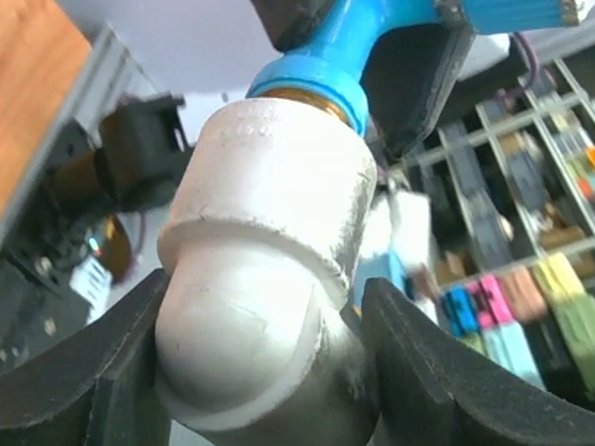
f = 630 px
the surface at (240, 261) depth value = 10.5cm
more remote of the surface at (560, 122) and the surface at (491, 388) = the surface at (560, 122)
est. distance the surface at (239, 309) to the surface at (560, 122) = 502.9cm
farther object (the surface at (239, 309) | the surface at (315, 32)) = the surface at (315, 32)
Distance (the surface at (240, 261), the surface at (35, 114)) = 56.0cm
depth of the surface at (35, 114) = 59.6cm
